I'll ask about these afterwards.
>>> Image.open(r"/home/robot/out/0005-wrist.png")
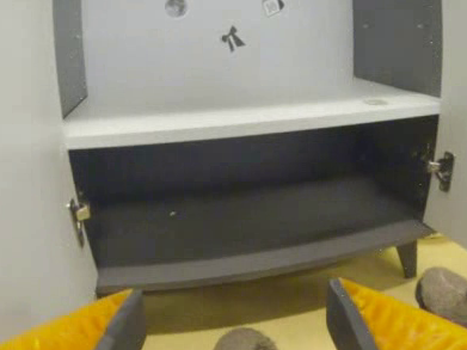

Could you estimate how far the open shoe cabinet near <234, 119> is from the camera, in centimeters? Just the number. 40.6
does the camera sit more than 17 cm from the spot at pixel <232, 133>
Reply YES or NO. YES
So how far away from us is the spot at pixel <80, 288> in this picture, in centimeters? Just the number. 35.4
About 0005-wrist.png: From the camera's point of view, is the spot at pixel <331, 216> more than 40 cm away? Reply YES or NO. YES
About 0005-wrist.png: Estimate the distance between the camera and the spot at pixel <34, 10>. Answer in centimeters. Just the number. 25.7
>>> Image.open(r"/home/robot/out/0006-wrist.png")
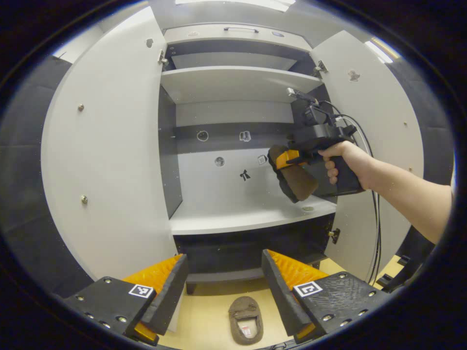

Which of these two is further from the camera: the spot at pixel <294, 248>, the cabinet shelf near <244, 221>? spot at pixel <294, 248>
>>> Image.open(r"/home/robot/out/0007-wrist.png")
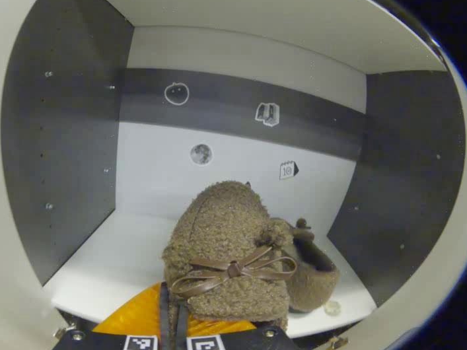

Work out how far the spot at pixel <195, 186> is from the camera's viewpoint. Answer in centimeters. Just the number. 40.2
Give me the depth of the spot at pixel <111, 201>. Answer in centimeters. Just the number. 36.3
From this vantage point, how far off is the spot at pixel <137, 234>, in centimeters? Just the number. 33.9
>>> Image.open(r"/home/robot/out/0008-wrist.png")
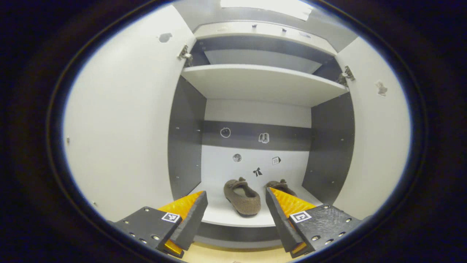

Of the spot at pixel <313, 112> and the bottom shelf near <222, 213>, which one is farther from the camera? spot at pixel <313, 112>
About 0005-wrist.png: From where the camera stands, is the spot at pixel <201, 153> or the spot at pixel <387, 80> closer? spot at pixel <387, 80>
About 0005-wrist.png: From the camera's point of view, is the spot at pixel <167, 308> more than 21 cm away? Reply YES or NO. YES
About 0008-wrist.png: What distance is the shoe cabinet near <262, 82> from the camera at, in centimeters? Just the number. 31.5
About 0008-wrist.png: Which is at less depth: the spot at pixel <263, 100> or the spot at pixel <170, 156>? spot at pixel <170, 156>
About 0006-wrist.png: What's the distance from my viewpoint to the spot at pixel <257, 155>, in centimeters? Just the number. 58.9
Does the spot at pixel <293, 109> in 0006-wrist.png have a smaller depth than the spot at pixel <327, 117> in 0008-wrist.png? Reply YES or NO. NO
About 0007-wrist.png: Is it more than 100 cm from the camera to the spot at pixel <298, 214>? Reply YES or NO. NO
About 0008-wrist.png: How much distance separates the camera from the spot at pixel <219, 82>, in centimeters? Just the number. 34.7
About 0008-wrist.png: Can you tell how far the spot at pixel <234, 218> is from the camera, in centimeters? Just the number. 25.4
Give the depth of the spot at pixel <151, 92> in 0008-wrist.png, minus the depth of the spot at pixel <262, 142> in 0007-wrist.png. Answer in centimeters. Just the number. -22.2
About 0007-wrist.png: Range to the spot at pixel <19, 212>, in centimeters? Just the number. 11.6
